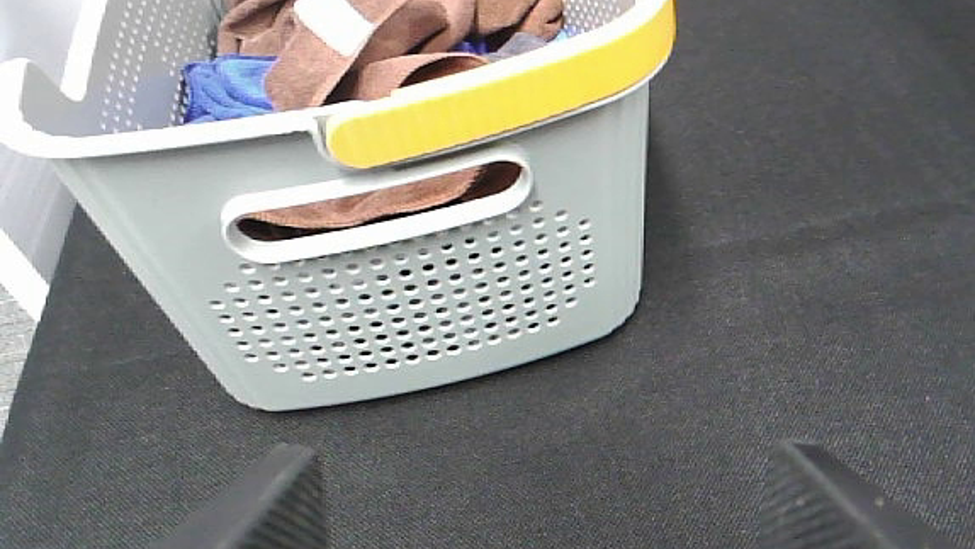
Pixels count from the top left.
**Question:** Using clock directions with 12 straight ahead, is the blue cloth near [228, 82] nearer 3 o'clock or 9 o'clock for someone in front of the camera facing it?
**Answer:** 3 o'clock

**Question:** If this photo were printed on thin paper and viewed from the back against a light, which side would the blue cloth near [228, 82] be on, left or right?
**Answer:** right

